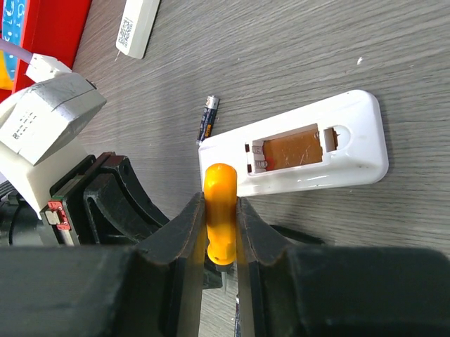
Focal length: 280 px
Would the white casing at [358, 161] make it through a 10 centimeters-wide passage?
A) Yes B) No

A

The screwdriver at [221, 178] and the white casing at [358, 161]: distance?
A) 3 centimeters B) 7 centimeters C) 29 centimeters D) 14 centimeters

B

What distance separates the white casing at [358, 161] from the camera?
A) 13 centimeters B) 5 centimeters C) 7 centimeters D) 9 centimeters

A

